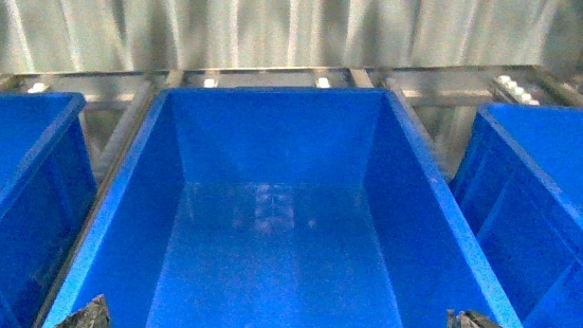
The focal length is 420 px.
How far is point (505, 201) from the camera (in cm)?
50.0
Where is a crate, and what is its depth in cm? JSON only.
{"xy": [280, 251], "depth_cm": 63.3}
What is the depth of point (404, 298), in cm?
52.3
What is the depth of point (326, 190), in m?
0.743
